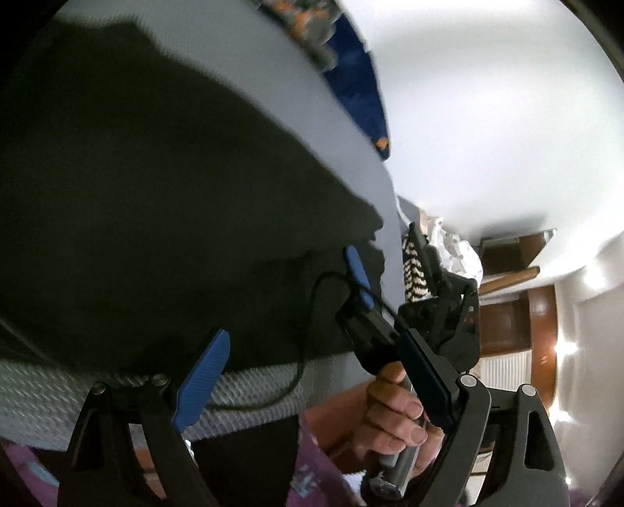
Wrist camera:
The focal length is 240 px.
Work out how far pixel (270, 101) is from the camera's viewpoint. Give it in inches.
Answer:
approximately 9.6 inches
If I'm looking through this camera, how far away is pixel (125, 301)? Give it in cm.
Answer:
approximately 10.0 centimetres
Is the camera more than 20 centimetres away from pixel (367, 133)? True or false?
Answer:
true
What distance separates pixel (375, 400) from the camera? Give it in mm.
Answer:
approximately 175 millimetres
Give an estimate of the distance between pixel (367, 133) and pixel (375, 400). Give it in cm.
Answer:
approximately 60.4 centimetres
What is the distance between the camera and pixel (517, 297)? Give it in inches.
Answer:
approximately 115.2 inches
